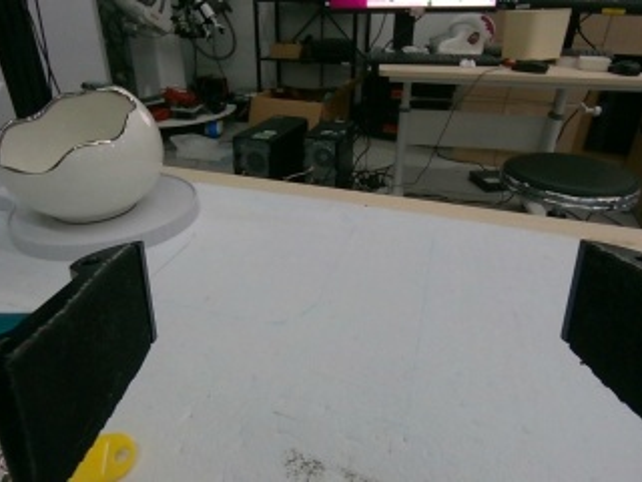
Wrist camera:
**Question:** How far away does the yellow tag @ x=107, y=456 sit from the point where this was shot, in m?
**Answer:** 0.19

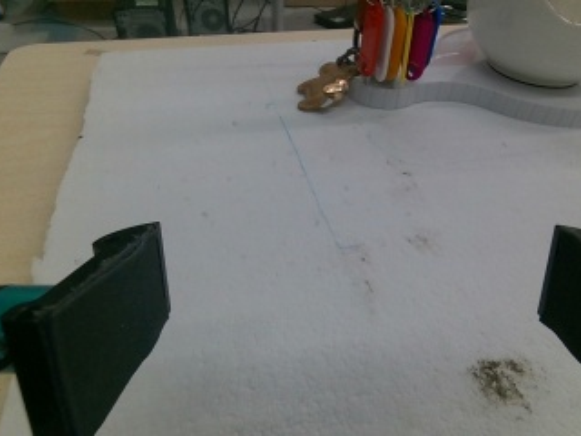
**Question:** How far away does the bowl @ x=563, y=35 sit from the point where this was shot, in m?
**Answer:** 0.25

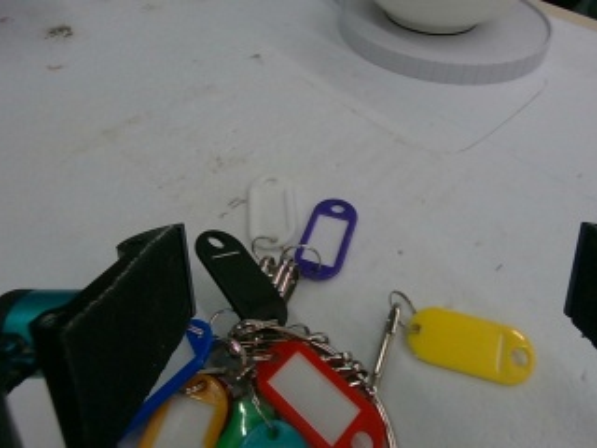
**Question:** How far away does the yellow tag @ x=471, y=344 sit from the point where this was shot, in m?
**Answer:** 0.15

